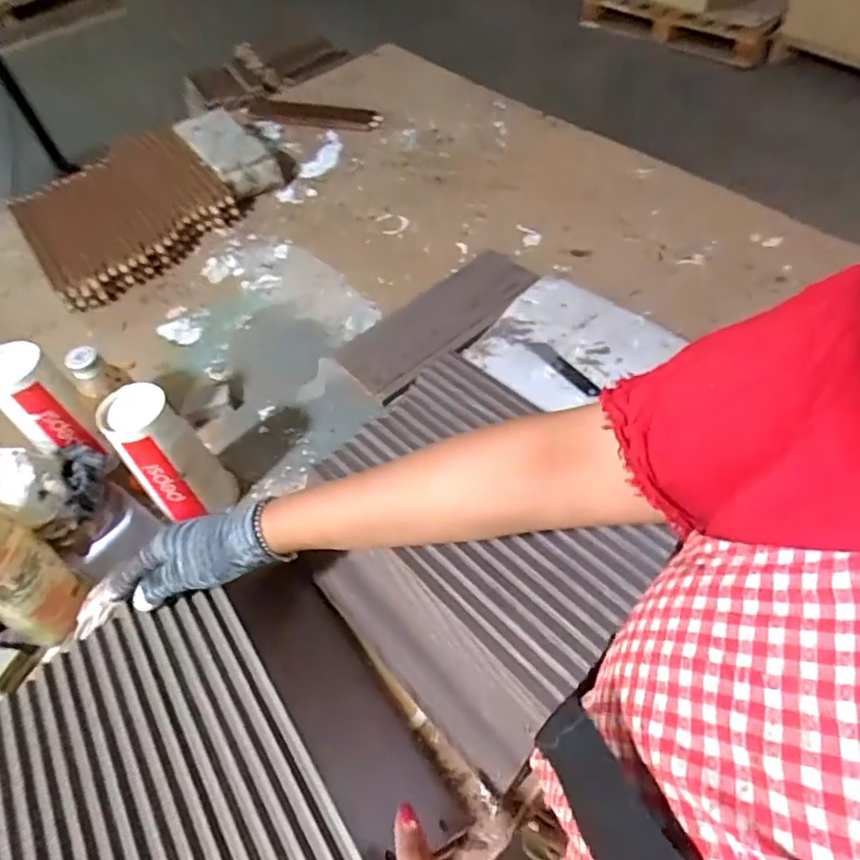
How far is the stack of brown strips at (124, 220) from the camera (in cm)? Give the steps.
Edges: (41, 270), (215, 172)
Physical span ≈ 31.2 cm
Apparent span = √((215 − 41)² + (270 − 172)²) = 200 px
Focal length ≈ 590 px
Distance = focal length × physical span ÷ apparent span = 590 × 31.2 ÷ 200 = 92.0 cm
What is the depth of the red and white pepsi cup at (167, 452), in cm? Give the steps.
Edges: (114, 391), (214, 512)
Physical span ≈ 16.3 cm
Apparent span = √((214 − 114)² + (512 − 391)²) = 157 px
Distance = focal length × physical span ÷ apparent span = 590 × 16.3 ÷ 157 = 61.3 cm
